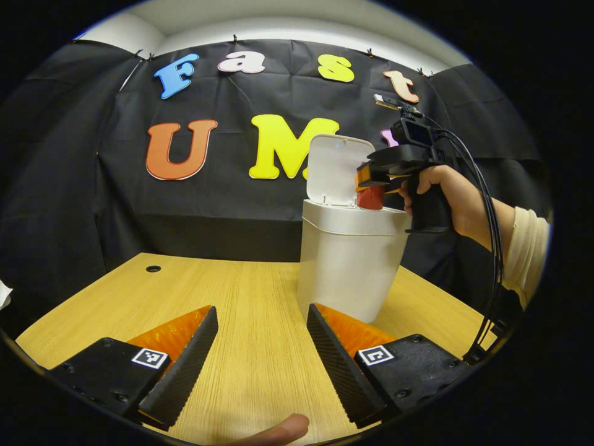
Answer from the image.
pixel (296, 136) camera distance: 67.4 centimetres.
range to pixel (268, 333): 32.0 centimetres.
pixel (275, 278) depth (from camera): 57.2 centimetres.
